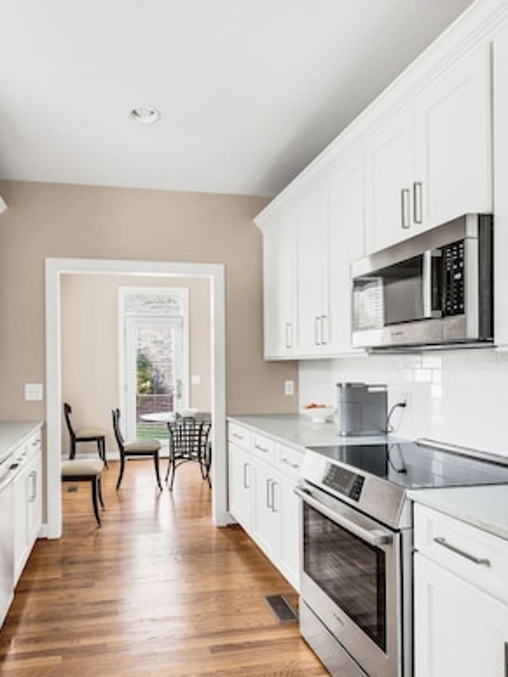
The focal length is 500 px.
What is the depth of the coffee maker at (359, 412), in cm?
285.5
